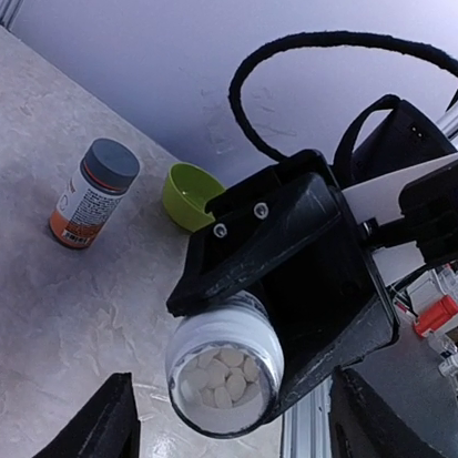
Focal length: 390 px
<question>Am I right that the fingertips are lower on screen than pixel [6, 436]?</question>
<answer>no</answer>
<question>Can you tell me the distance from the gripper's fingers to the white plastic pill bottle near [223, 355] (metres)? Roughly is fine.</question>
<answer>0.02 m</answer>
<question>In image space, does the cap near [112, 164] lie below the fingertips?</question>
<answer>no</answer>
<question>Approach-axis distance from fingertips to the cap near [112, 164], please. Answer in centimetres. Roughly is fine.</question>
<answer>25 cm</answer>
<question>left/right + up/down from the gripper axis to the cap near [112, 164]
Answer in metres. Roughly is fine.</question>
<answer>0.10 m to the left; 0.04 m down</answer>
